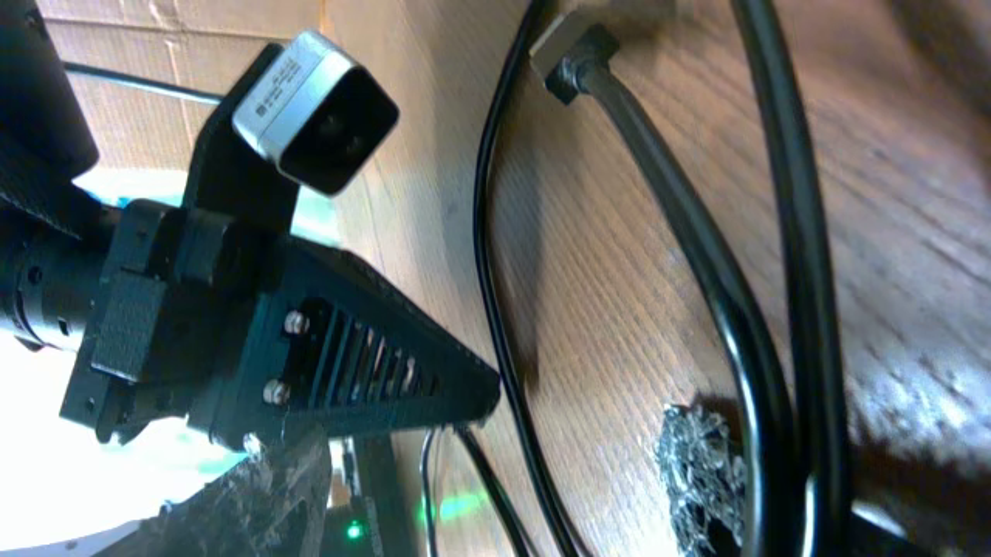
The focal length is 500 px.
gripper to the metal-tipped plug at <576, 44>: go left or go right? Right
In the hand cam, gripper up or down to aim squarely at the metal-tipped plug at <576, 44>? Up
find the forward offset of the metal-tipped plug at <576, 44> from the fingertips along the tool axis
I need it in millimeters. Approximately 33 millimetres
